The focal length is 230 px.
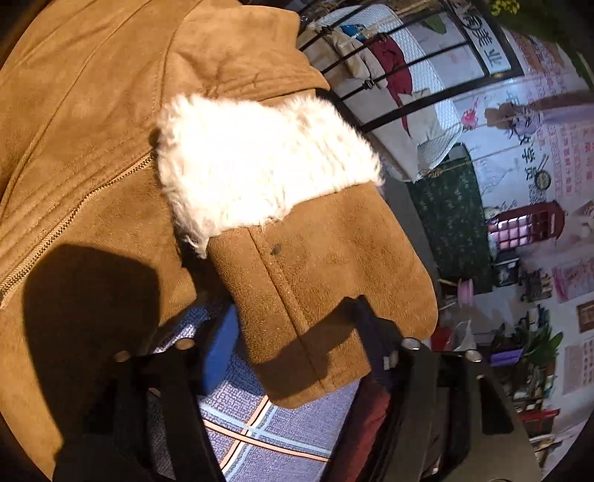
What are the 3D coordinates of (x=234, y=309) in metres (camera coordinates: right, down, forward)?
(-0.031, 0.034, 0.107)

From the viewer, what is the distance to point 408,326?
0.116 meters

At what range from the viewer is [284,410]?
182 mm

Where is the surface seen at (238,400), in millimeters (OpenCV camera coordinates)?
(-50, 135, 152)

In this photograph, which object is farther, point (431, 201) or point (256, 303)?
point (431, 201)

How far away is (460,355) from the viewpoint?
61 millimetres

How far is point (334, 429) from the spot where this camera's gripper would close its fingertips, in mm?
239

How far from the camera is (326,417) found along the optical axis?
21.7cm

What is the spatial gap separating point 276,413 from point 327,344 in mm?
136

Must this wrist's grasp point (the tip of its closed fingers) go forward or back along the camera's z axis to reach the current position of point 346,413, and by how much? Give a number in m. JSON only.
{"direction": "forward", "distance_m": 0.112}

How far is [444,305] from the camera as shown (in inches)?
96.83

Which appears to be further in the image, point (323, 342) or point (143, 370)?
point (323, 342)

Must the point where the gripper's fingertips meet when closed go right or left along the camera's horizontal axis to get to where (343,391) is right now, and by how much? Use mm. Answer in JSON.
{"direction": "right", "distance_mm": 60}

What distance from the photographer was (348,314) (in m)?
0.117

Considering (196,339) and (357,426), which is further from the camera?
(357,426)

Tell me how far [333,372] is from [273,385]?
33 millimetres

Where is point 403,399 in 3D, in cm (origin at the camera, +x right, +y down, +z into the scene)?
(3.0, 4.5, 4.7)

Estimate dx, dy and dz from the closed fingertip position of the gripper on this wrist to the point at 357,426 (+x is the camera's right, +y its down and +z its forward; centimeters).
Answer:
(8.0, 21.2, 9.0)

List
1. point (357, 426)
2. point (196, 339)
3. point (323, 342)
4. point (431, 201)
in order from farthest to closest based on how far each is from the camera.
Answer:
point (431, 201)
point (357, 426)
point (323, 342)
point (196, 339)

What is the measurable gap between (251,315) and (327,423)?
9.00 inches

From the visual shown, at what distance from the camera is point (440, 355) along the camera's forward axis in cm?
6.3

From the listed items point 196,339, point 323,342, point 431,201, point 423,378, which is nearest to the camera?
point 423,378

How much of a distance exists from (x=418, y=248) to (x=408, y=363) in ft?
7.613

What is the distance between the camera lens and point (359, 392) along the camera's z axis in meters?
0.256

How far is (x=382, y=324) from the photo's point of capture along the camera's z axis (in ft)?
0.287

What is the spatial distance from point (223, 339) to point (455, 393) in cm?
9.3

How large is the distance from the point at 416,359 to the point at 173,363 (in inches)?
3.28
